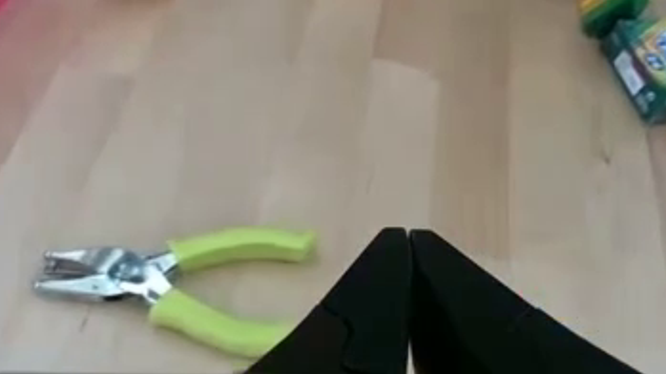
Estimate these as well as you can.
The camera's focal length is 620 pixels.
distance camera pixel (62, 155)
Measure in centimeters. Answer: Around 34.4cm.
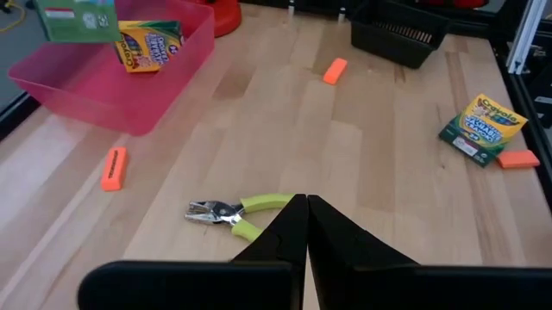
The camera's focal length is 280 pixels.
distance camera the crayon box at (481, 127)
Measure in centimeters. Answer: Around 37.8cm.
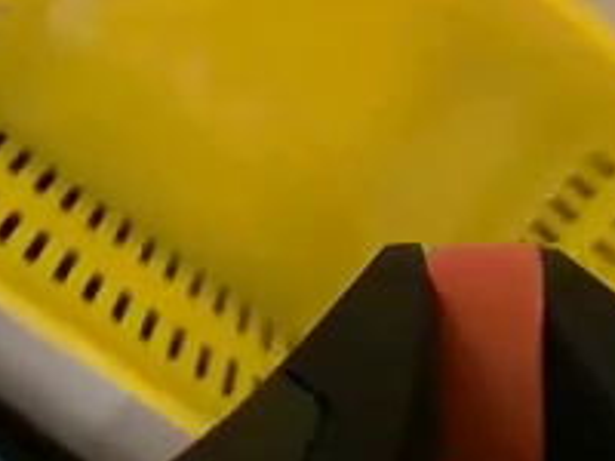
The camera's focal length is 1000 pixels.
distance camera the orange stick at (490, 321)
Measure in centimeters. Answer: Around 9.0cm.
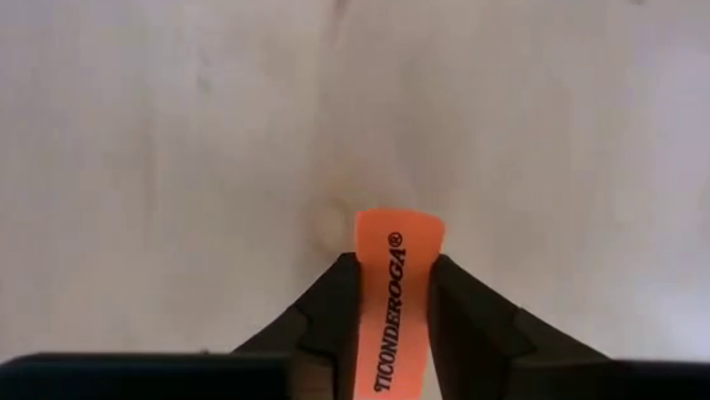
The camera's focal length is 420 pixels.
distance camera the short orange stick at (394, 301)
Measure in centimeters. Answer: Around 9.9cm.
